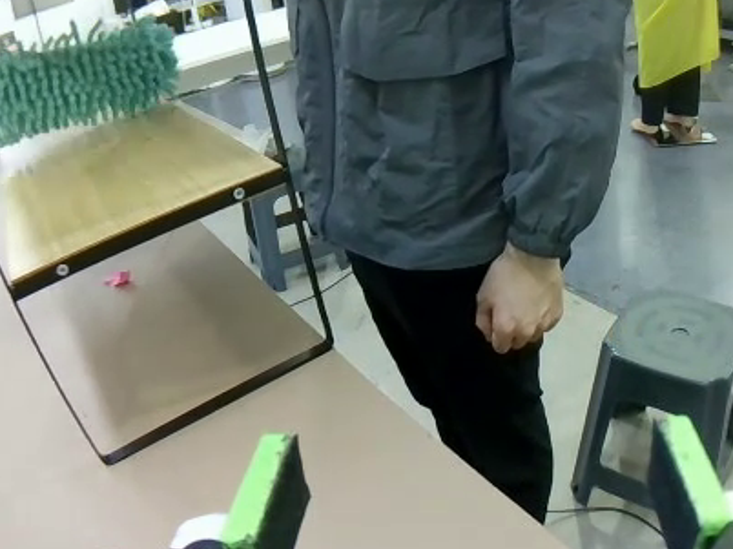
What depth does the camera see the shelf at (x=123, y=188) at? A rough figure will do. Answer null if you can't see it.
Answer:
Approximately 19 inches
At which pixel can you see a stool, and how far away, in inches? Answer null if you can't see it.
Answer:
(x=668, y=347), 43 inches
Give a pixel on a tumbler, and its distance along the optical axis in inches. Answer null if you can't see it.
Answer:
null
